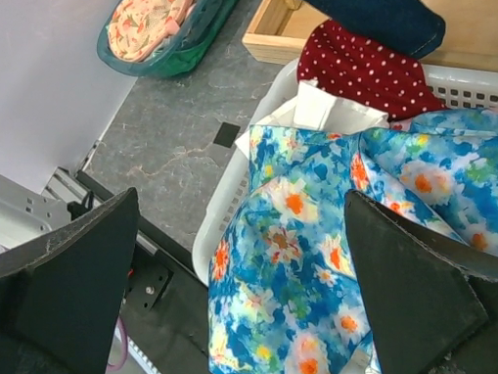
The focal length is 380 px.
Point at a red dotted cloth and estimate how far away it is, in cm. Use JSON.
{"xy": [352, 67], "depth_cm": 34.6}
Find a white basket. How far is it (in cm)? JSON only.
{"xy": [464, 87], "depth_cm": 32.7}
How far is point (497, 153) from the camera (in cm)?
23.6
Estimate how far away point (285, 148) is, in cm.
34.0
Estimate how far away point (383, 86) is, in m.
0.34
